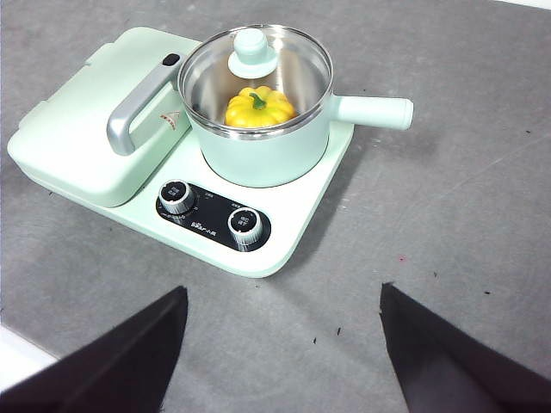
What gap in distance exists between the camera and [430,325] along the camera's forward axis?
0.092 m

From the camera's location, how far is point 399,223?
45.6 cm

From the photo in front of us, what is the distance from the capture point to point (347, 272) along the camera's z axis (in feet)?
1.403

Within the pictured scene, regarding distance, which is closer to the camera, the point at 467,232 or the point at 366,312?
the point at 366,312

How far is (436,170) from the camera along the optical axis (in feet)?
1.617

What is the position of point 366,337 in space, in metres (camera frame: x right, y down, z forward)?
(0.084, 0.133, 0.390)

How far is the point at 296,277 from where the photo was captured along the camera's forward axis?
42.8 centimetres

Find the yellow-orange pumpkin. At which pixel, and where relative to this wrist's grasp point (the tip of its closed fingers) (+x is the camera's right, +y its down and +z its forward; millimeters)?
(258, 107), offset (-27, -136, 297)

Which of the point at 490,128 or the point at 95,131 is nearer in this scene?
the point at 95,131

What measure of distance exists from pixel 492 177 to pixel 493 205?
0.135 ft

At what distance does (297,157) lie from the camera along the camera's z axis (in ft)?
1.321

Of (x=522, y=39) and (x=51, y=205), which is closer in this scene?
(x=51, y=205)

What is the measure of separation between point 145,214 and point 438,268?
1.057 ft

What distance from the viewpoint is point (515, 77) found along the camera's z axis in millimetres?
570

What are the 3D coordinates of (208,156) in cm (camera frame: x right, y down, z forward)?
(-8.0, -5.3, 42.2)

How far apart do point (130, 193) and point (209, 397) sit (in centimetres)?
22.4

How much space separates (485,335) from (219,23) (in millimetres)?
626

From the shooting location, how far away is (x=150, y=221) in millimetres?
413
